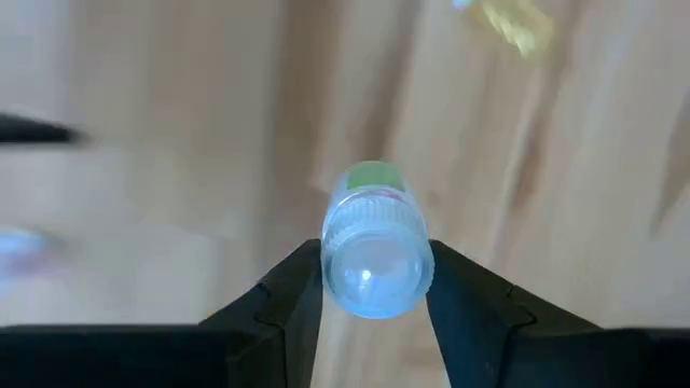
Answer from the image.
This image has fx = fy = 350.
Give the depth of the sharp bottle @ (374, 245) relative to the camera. The camera's distance to the sharp bottle @ (374, 245) comes out to 87 millimetres.
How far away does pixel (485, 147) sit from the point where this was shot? The camera is separated from pixel (485, 147) by 235 millimetres.
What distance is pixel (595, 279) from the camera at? Seen from the camera, pixel (595, 279) lies at a depth of 248 millimetres.
